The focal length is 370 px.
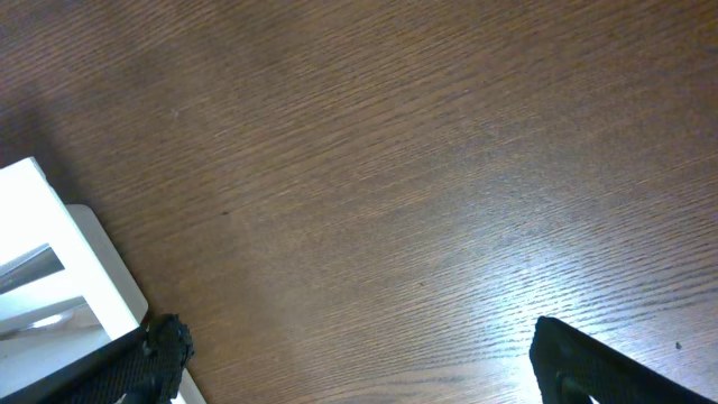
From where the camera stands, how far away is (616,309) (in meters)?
0.239

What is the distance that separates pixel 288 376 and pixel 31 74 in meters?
0.250

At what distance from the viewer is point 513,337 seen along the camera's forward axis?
9.69 inches

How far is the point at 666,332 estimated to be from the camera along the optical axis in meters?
0.242

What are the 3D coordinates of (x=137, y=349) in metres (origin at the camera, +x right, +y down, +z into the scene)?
(-0.045, 0.031, 0.075)

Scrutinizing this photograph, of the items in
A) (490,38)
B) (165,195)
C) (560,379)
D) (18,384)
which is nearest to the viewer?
(560,379)

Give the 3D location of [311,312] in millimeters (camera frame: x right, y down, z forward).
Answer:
(-30, 75, 245)

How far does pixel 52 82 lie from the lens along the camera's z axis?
0.213m

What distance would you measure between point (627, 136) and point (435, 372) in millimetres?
194

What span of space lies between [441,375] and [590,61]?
22.0 cm

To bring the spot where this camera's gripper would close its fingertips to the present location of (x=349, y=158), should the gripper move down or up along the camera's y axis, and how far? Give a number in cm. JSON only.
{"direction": "up", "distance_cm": 6.0}

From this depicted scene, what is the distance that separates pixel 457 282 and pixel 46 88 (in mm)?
278

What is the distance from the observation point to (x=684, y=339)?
243mm

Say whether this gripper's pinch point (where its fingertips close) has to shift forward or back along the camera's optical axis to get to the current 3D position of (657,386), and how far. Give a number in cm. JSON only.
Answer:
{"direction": "back", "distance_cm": 3.6}

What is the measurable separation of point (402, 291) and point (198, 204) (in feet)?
0.467

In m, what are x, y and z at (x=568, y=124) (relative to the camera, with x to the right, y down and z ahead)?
(0.124, -0.045, 0.211)

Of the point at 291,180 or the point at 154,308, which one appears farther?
the point at 154,308

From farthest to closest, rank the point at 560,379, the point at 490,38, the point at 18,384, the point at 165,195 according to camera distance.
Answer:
the point at 18,384 → the point at 165,195 → the point at 490,38 → the point at 560,379

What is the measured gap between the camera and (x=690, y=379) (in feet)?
0.822

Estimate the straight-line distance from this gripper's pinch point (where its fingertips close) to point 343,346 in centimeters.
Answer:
16.9

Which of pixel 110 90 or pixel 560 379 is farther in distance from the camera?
pixel 110 90

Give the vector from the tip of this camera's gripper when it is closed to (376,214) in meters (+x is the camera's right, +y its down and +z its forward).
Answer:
(0.013, -0.026, 0.133)

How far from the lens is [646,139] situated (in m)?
0.212

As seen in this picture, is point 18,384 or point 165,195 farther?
point 18,384

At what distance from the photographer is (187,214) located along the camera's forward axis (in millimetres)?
231

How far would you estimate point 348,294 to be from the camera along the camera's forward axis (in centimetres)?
24.2

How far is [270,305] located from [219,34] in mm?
171
